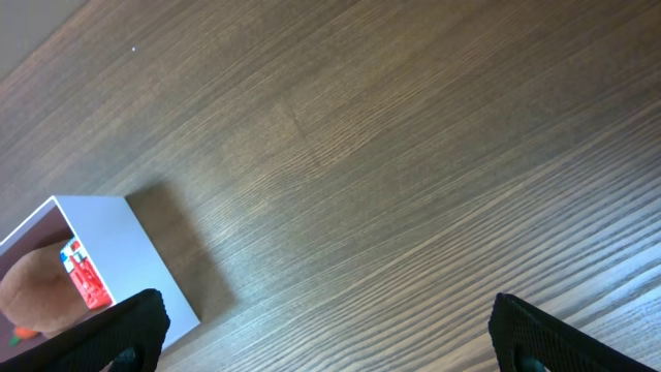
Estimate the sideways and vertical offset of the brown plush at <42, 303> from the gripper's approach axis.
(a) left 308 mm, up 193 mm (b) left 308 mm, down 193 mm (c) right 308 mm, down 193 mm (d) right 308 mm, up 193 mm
b

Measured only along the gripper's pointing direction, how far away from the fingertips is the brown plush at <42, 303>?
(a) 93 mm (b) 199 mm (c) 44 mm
b

